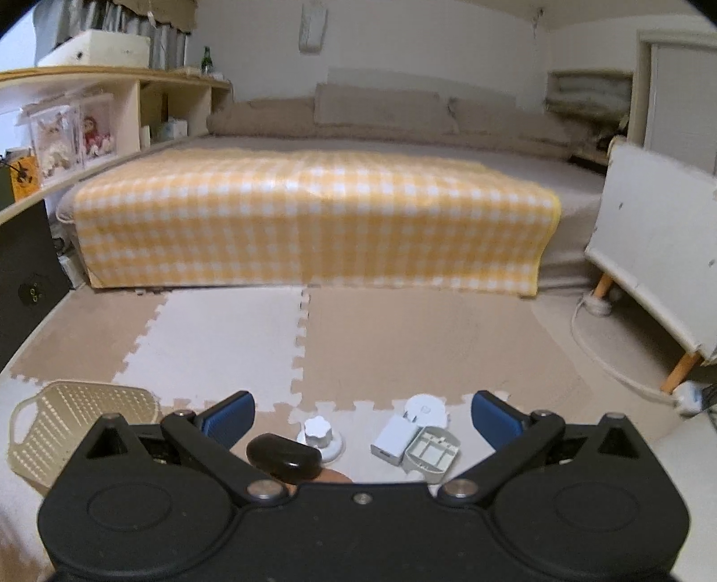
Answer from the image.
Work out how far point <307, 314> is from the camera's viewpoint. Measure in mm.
558 mm

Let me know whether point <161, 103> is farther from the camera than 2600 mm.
nope

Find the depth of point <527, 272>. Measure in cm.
64.2 cm

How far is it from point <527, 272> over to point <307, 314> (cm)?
45.6 cm

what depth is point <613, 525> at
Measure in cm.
3.6 cm

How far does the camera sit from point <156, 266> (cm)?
56.9 cm

